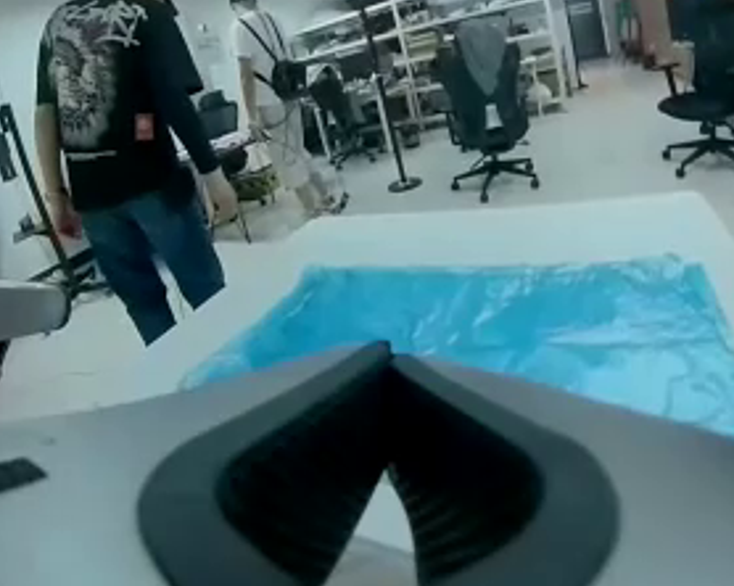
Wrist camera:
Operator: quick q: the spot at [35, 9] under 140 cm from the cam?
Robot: No
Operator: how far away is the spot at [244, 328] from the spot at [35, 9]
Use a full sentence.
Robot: The segment joining the spot at [35, 9] and the spot at [244, 328] has a length of 405.8 cm.
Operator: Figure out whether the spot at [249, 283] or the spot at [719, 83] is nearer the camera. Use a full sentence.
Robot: Between the spot at [249, 283] and the spot at [719, 83], the nearer to the camera turns out to be the spot at [249, 283].
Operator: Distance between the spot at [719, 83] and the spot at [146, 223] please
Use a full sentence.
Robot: Measured in 3D, the distance from the spot at [719, 83] to the spot at [146, 223] is 300.0 cm.
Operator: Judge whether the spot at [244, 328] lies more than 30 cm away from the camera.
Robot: Yes
